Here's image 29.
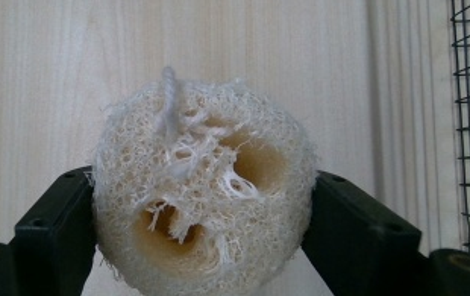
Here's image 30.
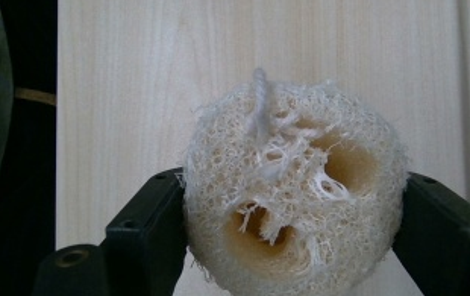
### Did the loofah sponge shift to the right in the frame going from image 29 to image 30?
yes

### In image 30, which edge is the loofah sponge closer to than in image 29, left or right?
right

